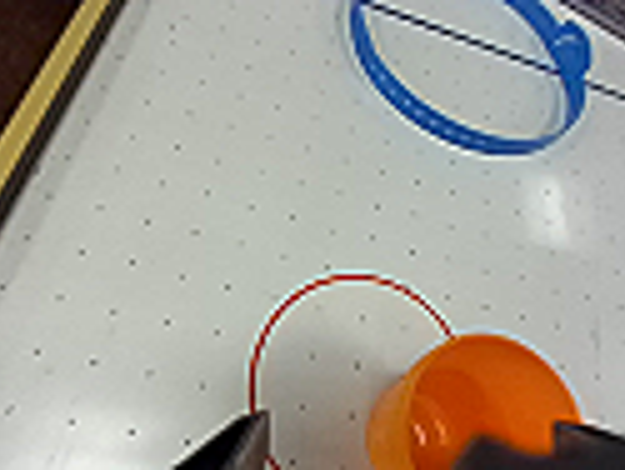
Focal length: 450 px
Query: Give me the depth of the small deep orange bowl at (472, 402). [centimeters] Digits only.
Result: 22.4
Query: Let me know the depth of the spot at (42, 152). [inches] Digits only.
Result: 10.2
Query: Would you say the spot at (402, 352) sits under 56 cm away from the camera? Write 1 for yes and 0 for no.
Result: 1
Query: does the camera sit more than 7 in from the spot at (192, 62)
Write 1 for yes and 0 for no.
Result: 1
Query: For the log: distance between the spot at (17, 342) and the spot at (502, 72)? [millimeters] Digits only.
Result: 385
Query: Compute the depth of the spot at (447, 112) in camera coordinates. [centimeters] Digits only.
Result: 34.4
